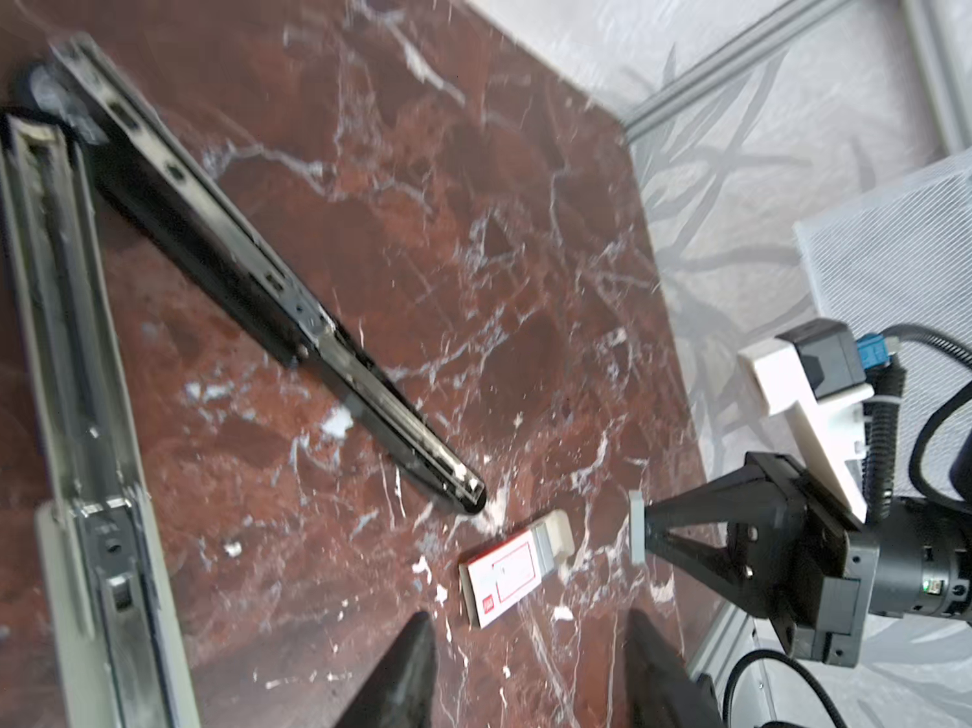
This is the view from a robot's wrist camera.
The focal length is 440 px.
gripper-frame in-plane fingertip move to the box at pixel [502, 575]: 0.016 metres left and 0.167 metres down
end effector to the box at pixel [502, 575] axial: 0.163 metres
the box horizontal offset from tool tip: 0.016 metres left
